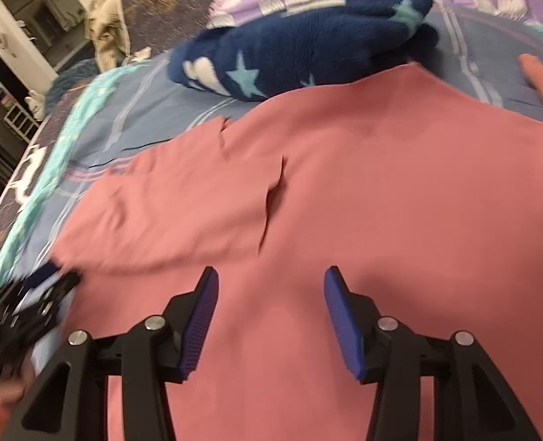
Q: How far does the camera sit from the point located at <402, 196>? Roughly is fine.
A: 150 mm
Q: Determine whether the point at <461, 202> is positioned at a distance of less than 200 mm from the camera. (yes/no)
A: yes
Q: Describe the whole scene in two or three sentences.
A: A coral-pink cloth lies spread out with one part folded over, on top of a blue-grey striped fabric. Behind it is a bunched navy cloth with star shapes, and some purple and white patterned fabric is at the top edge. Two black gripper fingers with bluish tips reach in from the bottom, and more black gripper-like parts show at the left edge.
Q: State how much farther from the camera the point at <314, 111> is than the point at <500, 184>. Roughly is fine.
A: 71 mm
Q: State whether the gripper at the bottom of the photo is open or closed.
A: The gripper is open.
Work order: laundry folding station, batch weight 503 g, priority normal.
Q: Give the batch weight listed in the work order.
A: The batch weight is 503 g.
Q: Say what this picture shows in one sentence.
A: A black gripper with bluish fingertips is held over a large coral-pink cloth that is partly folded over, with other fabrics around it.
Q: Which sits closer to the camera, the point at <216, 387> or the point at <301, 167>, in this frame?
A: the point at <216, 387>
